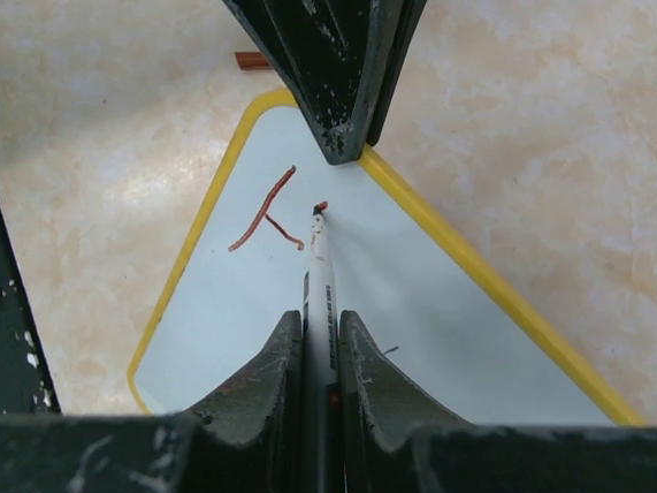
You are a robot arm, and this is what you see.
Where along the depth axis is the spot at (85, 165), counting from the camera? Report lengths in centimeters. Approximately 41.2 centimeters
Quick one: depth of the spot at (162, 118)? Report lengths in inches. Approximately 16.5 inches
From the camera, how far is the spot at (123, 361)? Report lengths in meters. Approximately 0.384 meters
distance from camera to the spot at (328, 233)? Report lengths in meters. Approximately 0.189 meters
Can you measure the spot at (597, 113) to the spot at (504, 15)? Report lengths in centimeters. Approximately 11.6 centimeters
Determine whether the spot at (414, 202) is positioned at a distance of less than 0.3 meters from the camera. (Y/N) Y
